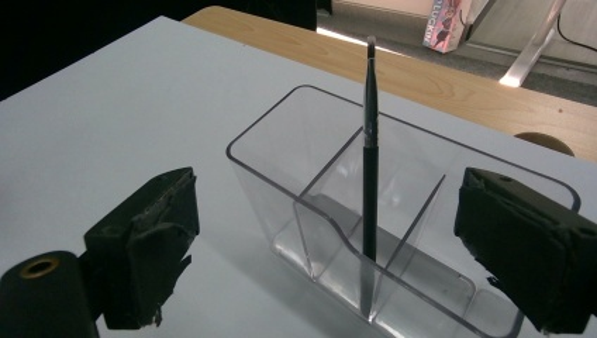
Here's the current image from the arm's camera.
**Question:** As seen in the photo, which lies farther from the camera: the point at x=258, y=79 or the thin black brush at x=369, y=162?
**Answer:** the point at x=258, y=79

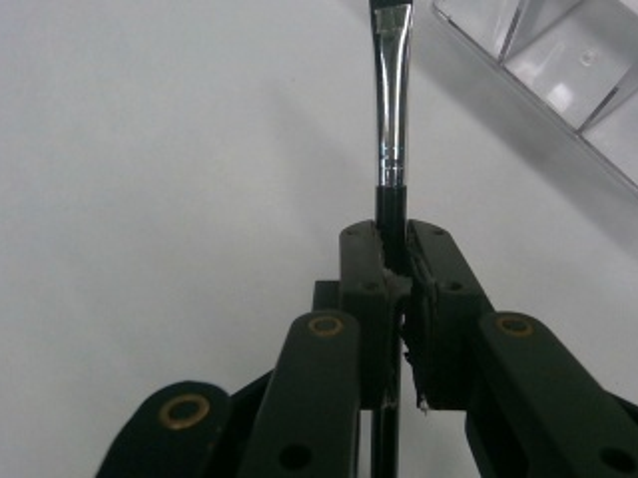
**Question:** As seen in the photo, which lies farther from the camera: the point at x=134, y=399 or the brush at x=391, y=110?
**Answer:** the point at x=134, y=399

